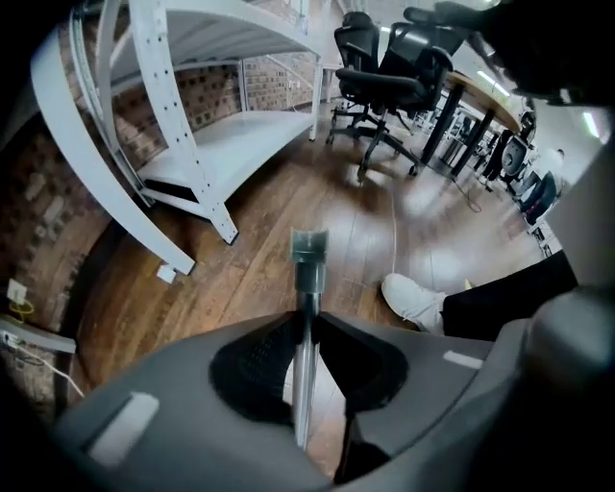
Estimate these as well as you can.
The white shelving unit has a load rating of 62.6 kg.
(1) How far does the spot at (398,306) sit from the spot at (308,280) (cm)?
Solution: About 34.7 centimeters.
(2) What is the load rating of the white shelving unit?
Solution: 62.6 kg
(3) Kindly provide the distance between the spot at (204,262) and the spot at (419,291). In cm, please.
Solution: About 63.2 centimeters.
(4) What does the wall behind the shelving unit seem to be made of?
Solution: Brick
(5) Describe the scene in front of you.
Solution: This looks like an office or workshop with a wood-look floor and brick walls. A white shelving unit stands on the left, with black office chairs and a table further back. Someone's foot in a white shoe is on the right, and a gripper is at the bottom of the view.
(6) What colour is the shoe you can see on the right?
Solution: White
